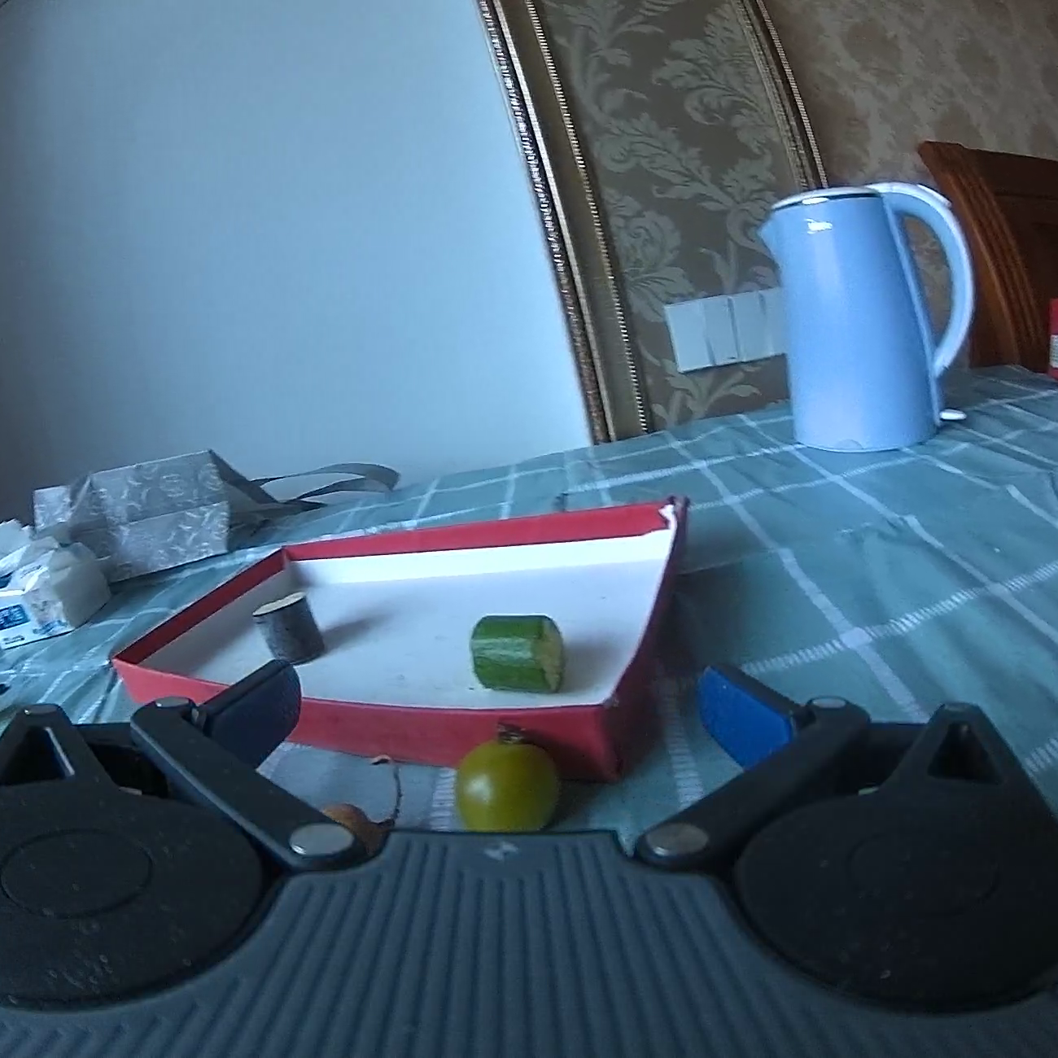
Tell me if the green cucumber chunk seen at 513,652 would slide into a 10 cm opening without touching the sides. (Y/N)
Y

Which one is more distant from the lens: the blue kettle or the green tomato seen at 504,788? Reply in plain English.
The blue kettle is the more distant one.

What's the camera depth reading for the green cucumber chunk seen at 513,652? Reply in plain English.
Somewhere near 25.0 cm.

